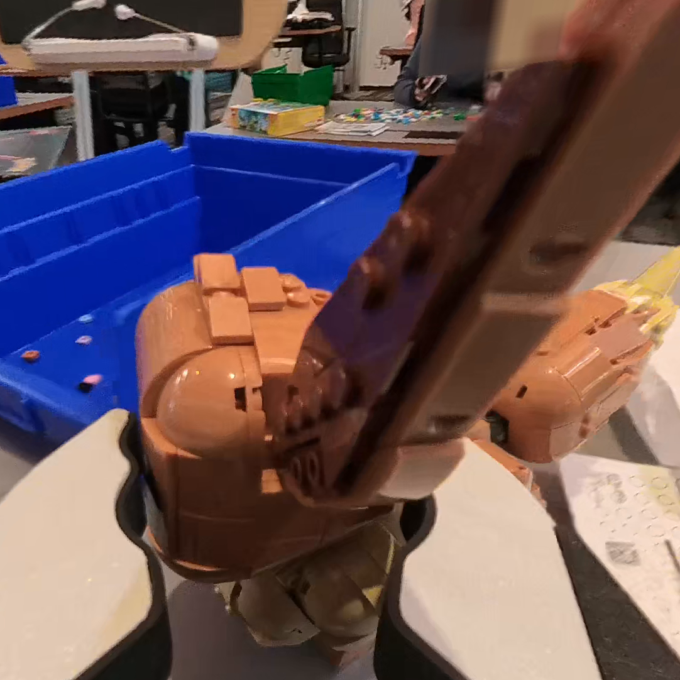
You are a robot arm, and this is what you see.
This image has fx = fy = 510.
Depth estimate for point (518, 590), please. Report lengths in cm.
7.5 centimetres

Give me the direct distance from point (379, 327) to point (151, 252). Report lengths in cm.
42.3 centimetres

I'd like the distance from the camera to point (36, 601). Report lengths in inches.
2.4 inches

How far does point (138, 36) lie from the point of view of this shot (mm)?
524 millimetres

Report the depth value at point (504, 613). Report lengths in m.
0.071 metres

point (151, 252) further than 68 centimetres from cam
No

